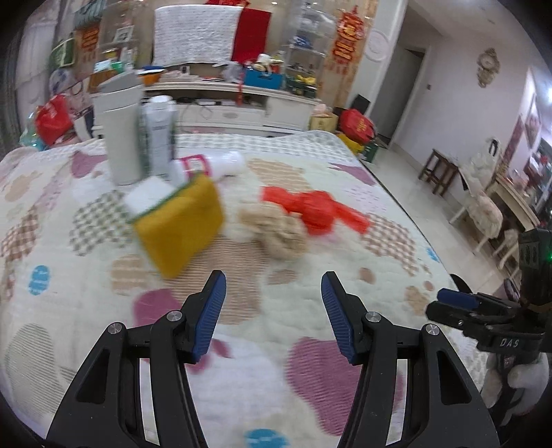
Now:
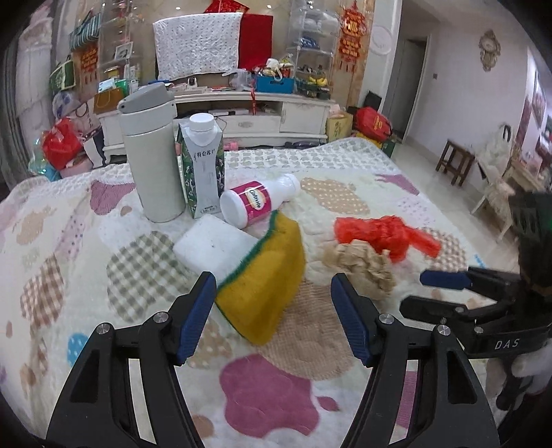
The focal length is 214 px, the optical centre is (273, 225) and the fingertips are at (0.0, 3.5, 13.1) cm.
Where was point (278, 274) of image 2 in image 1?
[185, 216]
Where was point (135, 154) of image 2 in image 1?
[108, 128]
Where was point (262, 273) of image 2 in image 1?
[169, 210]
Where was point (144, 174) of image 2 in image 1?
[113, 144]
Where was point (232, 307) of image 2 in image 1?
[142, 234]
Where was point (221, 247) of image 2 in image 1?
[155, 199]
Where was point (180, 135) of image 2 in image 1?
[142, 112]
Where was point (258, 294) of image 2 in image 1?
[163, 227]
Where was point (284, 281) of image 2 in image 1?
[193, 225]
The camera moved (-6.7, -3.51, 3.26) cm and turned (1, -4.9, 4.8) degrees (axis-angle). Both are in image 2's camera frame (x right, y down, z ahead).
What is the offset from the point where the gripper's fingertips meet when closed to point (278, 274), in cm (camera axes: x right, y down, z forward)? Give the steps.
Match in image 1: (185, 216)
Lens distortion: too large to triangulate
Depth by eye ~ 15.0 cm
Right of the camera = (x - centre x) * depth / focal length = (278 - 273) * 15.0 / 214 = 0.4 cm
Down from the camera = (y - centre y) * depth / focal length = (274 - 225) * 15.0 / 214 = 3.4 cm
From the fingertips = (right, down, depth) - fingertips = (0.4, 3.4, 15.0) - (0.0, 3.5, 13.1) = (0.4, -0.1, 1.9) cm
Would the fingertips close on that exact spot? no
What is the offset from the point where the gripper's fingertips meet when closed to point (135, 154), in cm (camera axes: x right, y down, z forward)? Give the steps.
Match in image 1: (108, 128)
Lens distortion: too large to triangulate
Depth by eye ~ 18.9 cm
Right of the camera ~ -15.1 cm
Down from the camera ~ -7.8 cm
From the fingertips = (right, down, depth) - fingertips = (-15.1, -7.8, 18.9) - (0.0, 3.5, 13.1) = (-15.1, -11.3, 5.8) cm
Would the fingertips close on that exact spot? no
